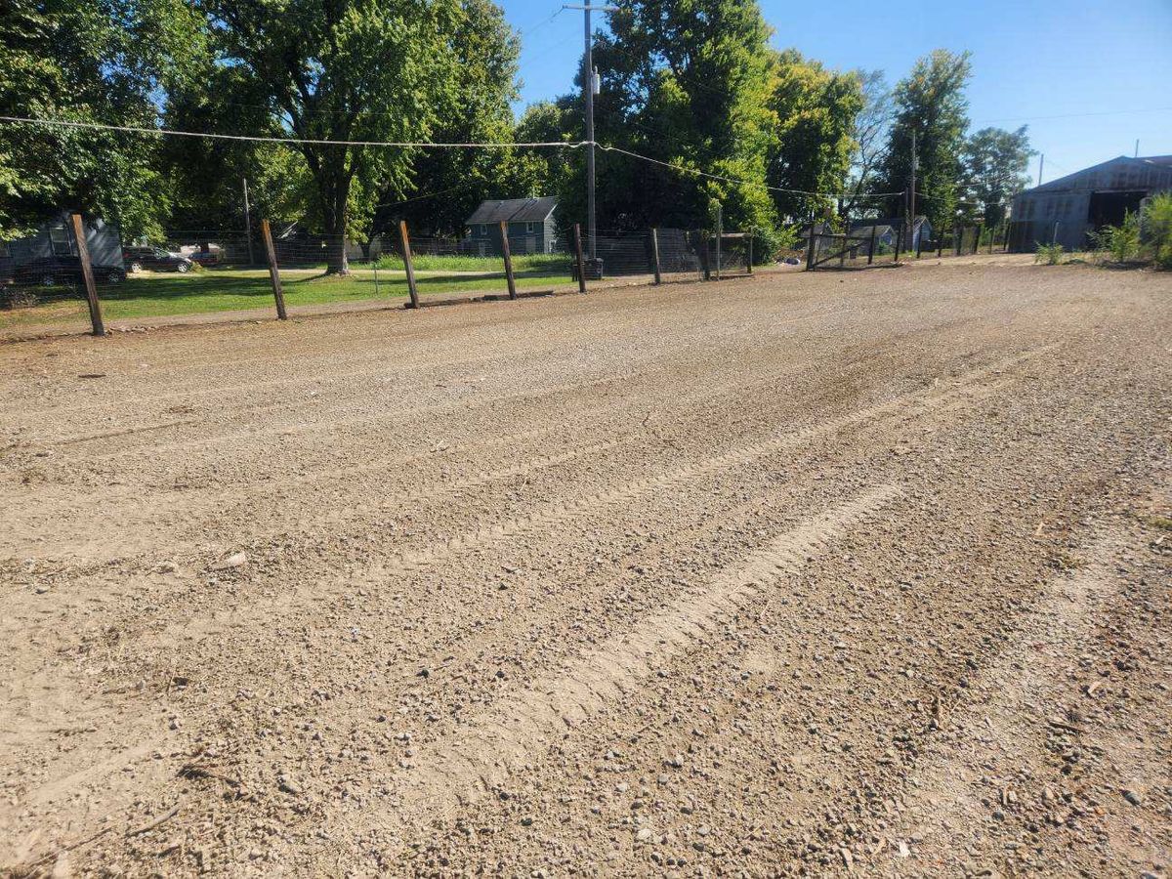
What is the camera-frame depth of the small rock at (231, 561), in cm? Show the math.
Edge pixels: (215, 567), (248, 559)
Actual size across the line of sight ≈ 16.6 cm
Size in the image = sqrt((248 - 215)^2 + (567 - 559)^2) = 34 px
Focal length ≈ 650 px
Distance = focal length * actual size / size in the image = 650 * 16.6 / 34 = 317.4 cm
